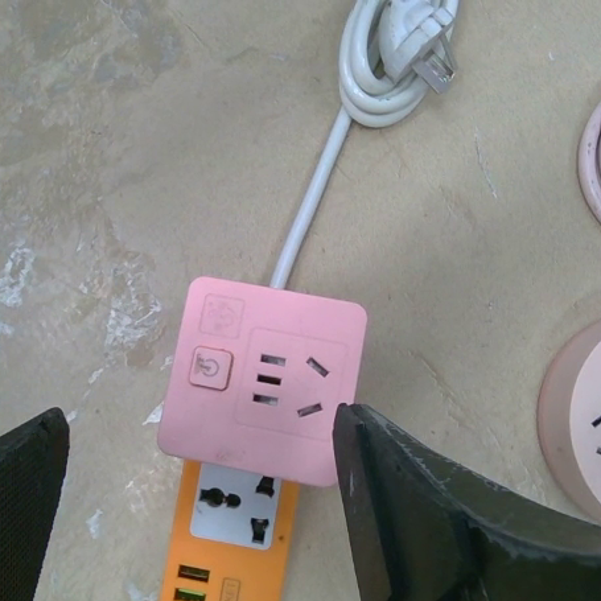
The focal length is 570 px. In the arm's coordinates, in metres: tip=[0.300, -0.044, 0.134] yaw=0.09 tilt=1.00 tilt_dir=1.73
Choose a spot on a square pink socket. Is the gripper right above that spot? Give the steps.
Square pink socket: at (264, 377)
Going straight down, the gripper lands at: (223, 414)
Error right in the picture ≈ 0.013 m
Error up in the picture ≈ 0.012 m
Picture right, in the arm's axes = (cos(yaw), sin(yaw)) = (cos(0.09), sin(0.09)) = (0.996, 0.090)
Picture up, in the arm's axes = (-sin(yaw), cos(yaw)) = (-0.090, 0.996)
Move = error right × picture right + error up × picture up = 0.013 × (0.996, 0.090) + 0.012 × (-0.090, 0.996) = (0.012, 0.013) m
Target = tip + move = (0.300, -0.044) + (0.012, 0.013) = (0.312, -0.031) m
Length of the move = √(0.012² + 0.013²) = 0.018 m
Lined up (within 0.02 m)? 0.018 < 0.02, so yes
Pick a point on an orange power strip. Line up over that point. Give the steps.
Orange power strip: at (221, 587)
Going straight down, the gripper lands at: (223, 414)
Error right in the picture ≈ -0.007 m
Error up in the picture ≈ -0.070 m
Picture right, in the arm's axes = (cos(yaw), sin(yaw)) = (cos(0.09), sin(0.09)) = (0.996, 0.090)
Picture up, in the arm's axes = (-sin(yaw), cos(yaw)) = (-0.090, 0.996)
Move = error right × picture right + error up × picture up = -0.007 × (0.996, 0.090) + (-0.070) × (-0.090, 0.996) = (-0.001, -0.070) m
Target = tip + move = (0.300, -0.044) + (-0.001, -0.070) = (0.299, -0.114) m
Length of the move = √((-0.001)² + (-0.070)²) = 0.070 m
Lined up to begin with (within 0.02 m)? 0.070 ≥ 0.02, so no
